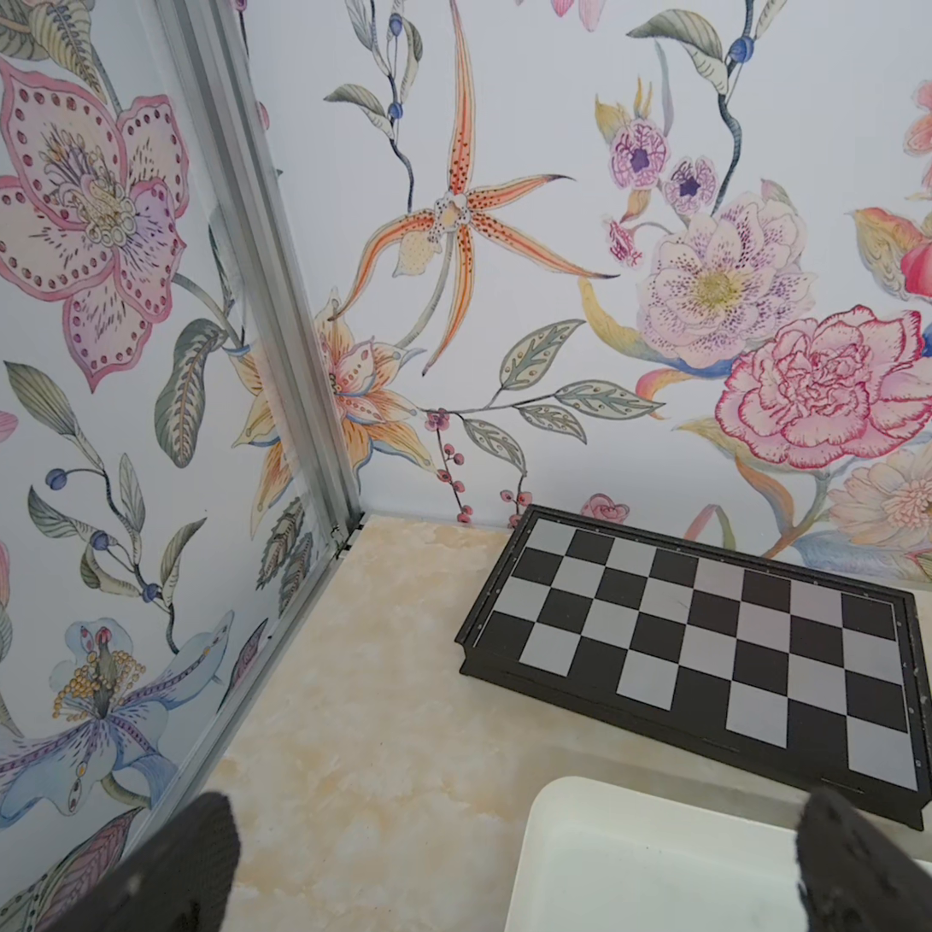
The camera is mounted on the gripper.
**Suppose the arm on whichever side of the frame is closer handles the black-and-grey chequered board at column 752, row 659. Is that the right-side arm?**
Yes.

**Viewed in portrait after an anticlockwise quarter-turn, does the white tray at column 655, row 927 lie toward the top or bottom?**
Top.

